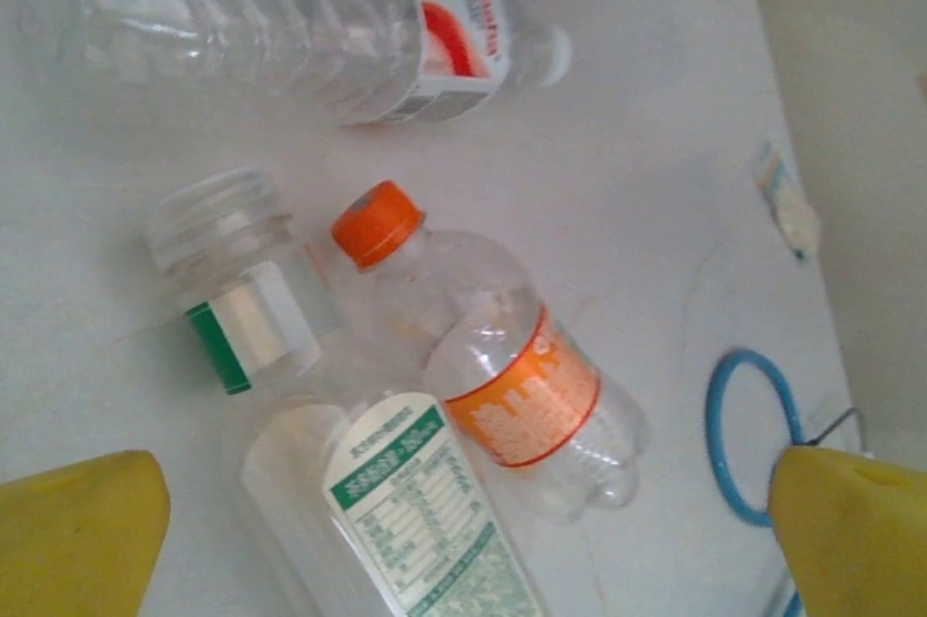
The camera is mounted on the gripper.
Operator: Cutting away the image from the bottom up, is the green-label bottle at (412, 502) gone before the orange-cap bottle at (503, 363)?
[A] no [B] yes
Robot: B
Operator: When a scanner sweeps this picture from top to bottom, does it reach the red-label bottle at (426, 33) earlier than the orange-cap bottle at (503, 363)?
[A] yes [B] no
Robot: A
